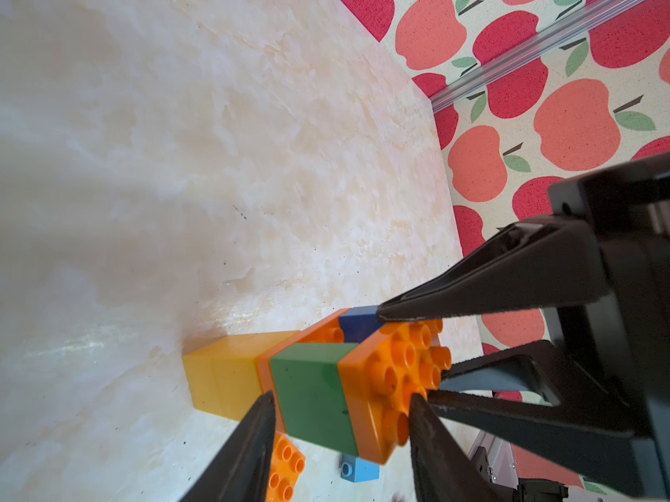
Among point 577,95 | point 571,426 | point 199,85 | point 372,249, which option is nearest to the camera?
point 571,426

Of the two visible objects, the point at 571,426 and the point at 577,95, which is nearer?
the point at 571,426

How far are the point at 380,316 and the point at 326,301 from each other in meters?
0.16

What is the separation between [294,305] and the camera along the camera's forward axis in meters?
0.25

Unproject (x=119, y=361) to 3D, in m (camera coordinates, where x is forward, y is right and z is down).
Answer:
(0.153, -0.114, 0.055)

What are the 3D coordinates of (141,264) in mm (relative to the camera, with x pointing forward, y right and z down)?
(169, -114, 7)

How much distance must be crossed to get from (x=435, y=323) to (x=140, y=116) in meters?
0.22

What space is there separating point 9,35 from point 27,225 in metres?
0.09

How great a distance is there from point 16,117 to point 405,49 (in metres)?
0.67

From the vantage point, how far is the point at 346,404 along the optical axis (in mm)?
99

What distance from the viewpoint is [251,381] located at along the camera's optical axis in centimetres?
13.3

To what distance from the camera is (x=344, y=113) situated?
38.4cm

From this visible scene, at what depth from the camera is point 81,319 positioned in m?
0.14

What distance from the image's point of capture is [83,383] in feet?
0.46

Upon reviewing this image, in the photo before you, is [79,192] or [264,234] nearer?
[79,192]

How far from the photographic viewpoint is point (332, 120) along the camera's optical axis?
355mm

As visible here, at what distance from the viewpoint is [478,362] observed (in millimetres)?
151
